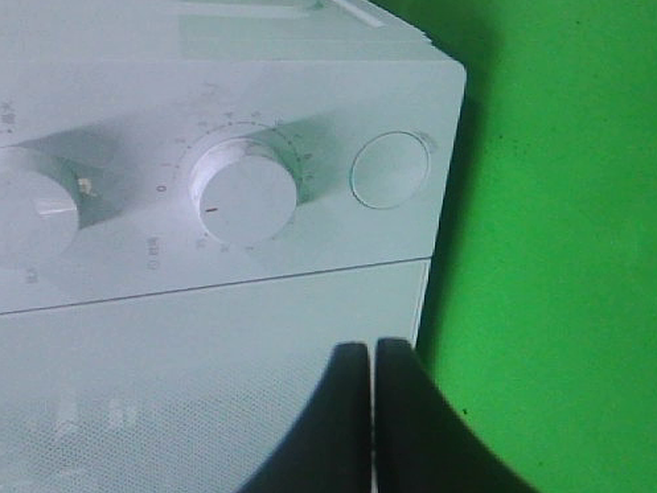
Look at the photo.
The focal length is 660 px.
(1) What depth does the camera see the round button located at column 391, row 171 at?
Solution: 26.5 centimeters.
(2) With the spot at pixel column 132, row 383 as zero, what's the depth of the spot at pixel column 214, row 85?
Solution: -5.8 centimeters.
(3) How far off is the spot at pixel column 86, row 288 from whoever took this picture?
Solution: 25.3 centimeters.
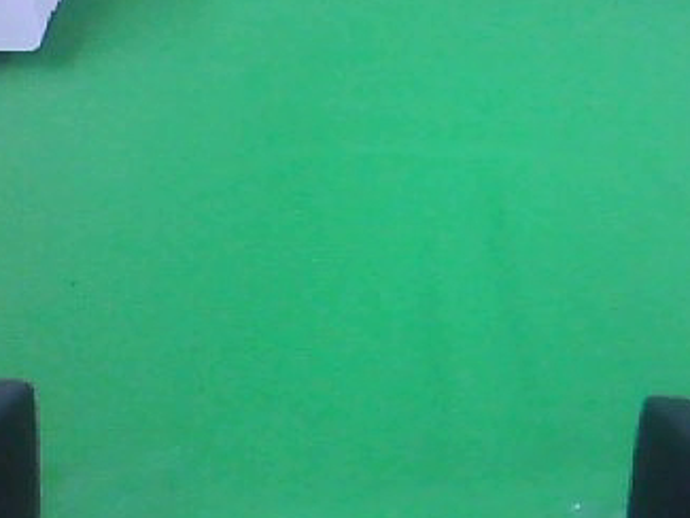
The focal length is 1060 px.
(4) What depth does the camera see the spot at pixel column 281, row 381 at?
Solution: 41.1 centimeters.
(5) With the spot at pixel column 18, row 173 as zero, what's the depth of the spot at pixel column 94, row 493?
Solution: -9.5 centimeters.
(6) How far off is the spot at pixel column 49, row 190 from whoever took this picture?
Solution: 47.0 centimeters.
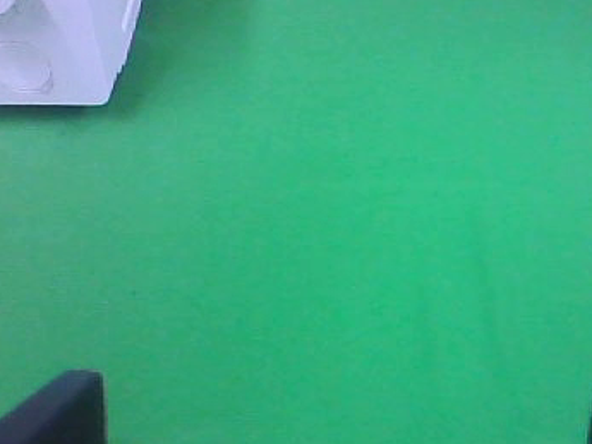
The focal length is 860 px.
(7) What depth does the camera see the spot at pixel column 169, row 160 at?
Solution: 50.9 centimeters.
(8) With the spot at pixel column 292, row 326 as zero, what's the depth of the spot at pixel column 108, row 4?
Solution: 8.0 centimeters.
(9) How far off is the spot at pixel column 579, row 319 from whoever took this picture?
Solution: 42.4 centimeters.
